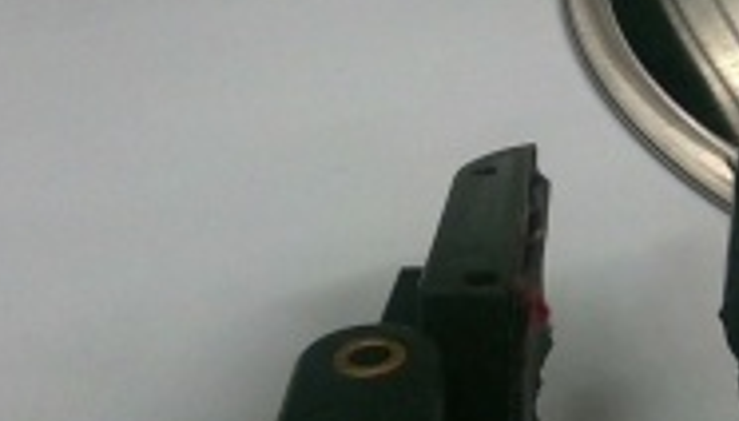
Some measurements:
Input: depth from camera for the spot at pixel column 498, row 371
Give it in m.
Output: roughly 0.073 m
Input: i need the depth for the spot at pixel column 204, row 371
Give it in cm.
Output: roughly 12.8 cm
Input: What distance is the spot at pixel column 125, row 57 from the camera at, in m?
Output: roughly 0.168 m
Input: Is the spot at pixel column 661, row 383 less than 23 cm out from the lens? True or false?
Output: true
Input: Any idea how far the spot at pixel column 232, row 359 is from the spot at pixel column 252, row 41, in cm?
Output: roughly 6.7 cm
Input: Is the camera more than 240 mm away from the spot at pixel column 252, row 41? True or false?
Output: false
